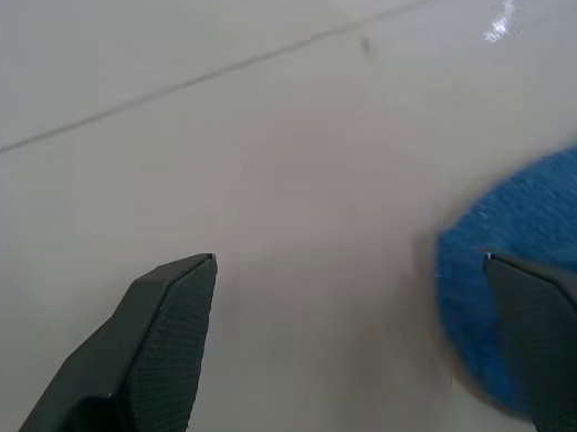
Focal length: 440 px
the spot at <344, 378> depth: 9.9 cm.
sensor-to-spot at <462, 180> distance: 13.0 cm.
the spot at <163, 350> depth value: 7.0 cm.
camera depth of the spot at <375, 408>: 9.6 cm.
